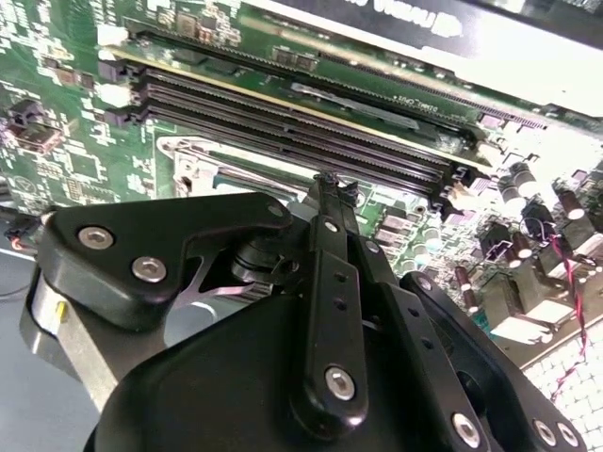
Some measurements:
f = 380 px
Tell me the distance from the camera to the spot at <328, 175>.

The spot at <328, 175> sits about 15.9 cm away.

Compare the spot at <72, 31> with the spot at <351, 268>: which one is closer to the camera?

Closer: the spot at <351, 268>

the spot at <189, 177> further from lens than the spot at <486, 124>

yep

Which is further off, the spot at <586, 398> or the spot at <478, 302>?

The spot at <478, 302>, by depth.

